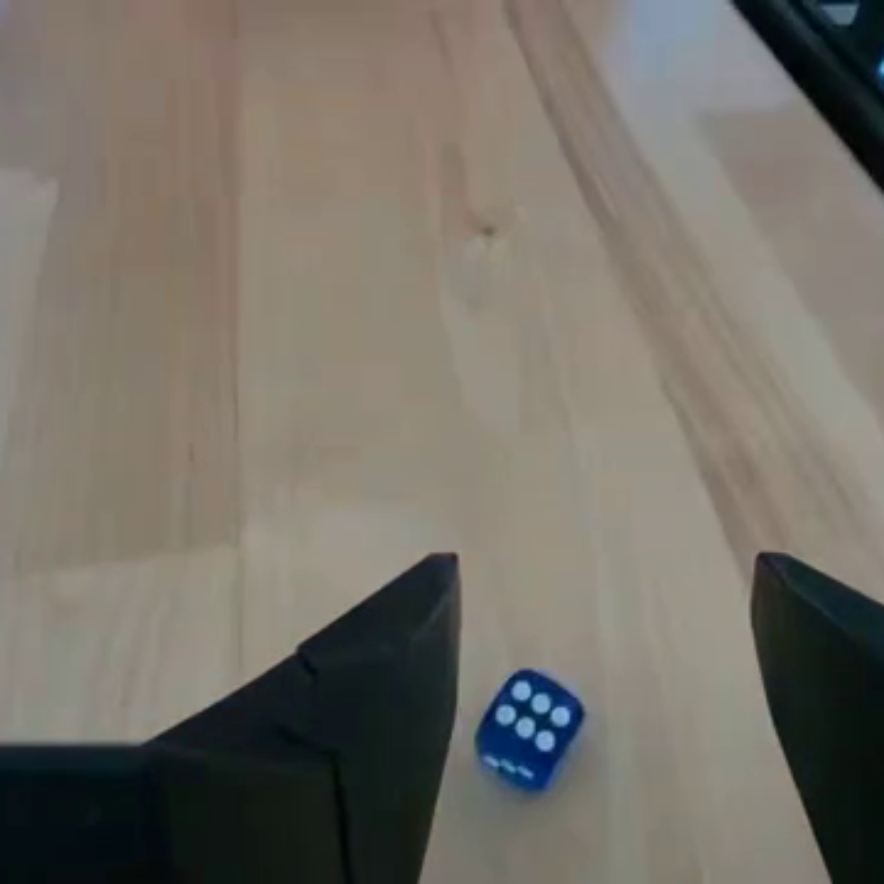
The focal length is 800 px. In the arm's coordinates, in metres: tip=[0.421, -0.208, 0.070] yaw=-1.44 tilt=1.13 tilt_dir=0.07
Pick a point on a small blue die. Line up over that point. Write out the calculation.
Small blue die: at (531, 723)
Where the gripper would land: (565, 690)
Offset right in the image ≈ -0.006 m
Offset up in the image ≈ -0.005 m
Image right, in the arm's axes = (cos(yaw), sin(yaw)) = (cos(-1.44), sin(-1.44)) = (0.130, -0.991)
Image up, in the arm's axes = (-sin(yaw), cos(yaw)) = (0.991, 0.130)
Move = offset right · image right + offset up · image up = -0.006 · (0.130, -0.991) + (-0.005) · (0.991, 0.130) = (-0.006, 0.005) m
Goal = tip + move = (0.421, -0.208) + (-0.006, 0.005) = (0.415, -0.203) m
Length of the move = √((-0.006)² + 0.005²) = 0.008 m
Lined up before moving (within 0.02 m)? 0.008 < 0.02, so yes
